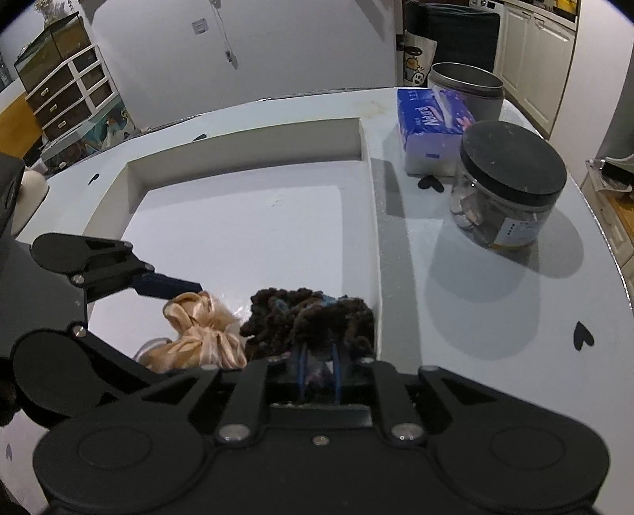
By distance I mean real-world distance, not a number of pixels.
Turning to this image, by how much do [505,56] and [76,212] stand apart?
269.2cm

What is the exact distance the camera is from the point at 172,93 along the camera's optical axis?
3.033 feet

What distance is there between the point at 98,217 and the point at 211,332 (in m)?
0.24

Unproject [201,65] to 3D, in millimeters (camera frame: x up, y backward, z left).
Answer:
(796, -838, 463)

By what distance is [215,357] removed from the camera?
0.577ft

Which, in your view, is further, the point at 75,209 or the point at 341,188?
the point at 75,209

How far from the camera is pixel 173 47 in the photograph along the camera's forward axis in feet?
2.46

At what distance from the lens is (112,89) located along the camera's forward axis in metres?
0.82

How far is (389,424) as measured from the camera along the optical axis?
0.190 ft

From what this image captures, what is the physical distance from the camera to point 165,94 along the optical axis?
3.027ft

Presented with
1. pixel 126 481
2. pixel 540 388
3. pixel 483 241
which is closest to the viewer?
pixel 126 481

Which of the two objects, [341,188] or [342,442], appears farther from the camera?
[341,188]

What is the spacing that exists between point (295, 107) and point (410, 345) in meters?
0.39

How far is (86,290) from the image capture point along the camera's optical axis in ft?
0.42

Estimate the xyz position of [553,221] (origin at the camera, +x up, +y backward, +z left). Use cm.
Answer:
(5.6, -23.6, -24.1)

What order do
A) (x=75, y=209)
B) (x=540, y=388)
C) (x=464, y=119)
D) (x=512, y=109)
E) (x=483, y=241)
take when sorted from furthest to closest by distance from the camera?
(x=75, y=209) → (x=512, y=109) → (x=464, y=119) → (x=483, y=241) → (x=540, y=388)

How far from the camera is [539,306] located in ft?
0.65

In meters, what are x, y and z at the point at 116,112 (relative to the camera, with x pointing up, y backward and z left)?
(0.696, -0.880, 0.884)

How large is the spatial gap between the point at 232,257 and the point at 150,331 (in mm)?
104

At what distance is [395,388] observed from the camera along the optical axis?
0.07m

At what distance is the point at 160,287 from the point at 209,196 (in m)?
0.17

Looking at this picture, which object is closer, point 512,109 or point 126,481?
point 126,481

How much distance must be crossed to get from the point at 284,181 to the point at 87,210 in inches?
14.33
